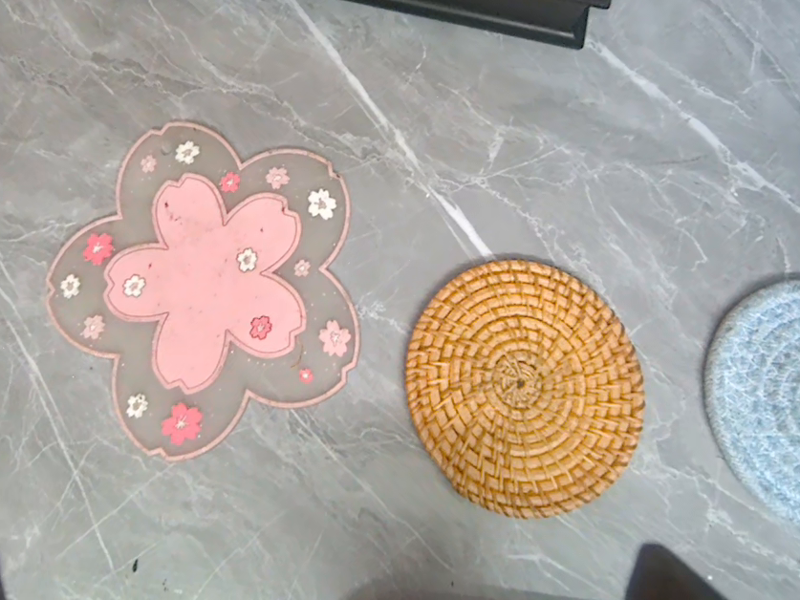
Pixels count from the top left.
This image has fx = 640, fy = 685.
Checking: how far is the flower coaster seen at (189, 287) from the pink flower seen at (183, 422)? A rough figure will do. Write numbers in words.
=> Two inches
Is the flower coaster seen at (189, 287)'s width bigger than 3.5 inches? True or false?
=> True
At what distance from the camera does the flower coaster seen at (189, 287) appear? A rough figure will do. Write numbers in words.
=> Twelve inches
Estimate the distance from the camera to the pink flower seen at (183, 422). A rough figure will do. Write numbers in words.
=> Twelve inches
